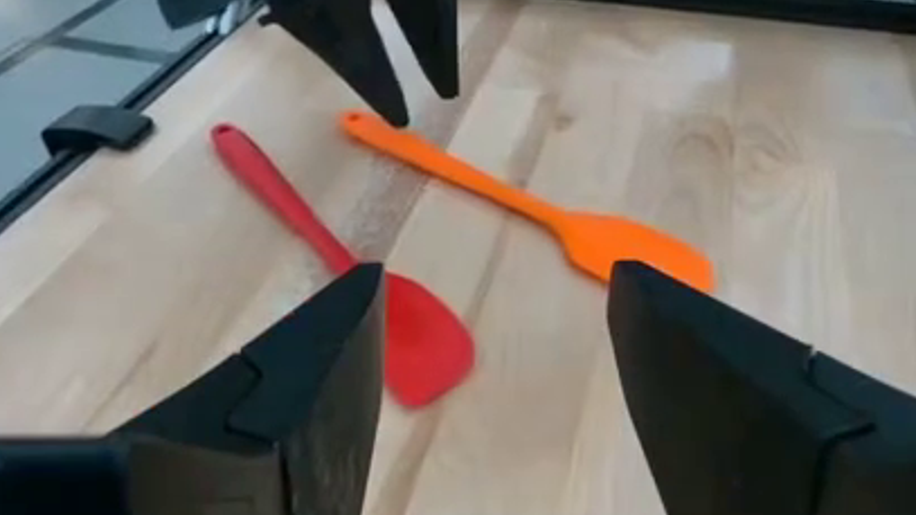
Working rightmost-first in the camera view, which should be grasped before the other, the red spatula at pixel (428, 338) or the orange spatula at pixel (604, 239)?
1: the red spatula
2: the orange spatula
2
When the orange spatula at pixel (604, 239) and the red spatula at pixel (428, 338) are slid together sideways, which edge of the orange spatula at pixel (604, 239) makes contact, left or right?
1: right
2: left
2
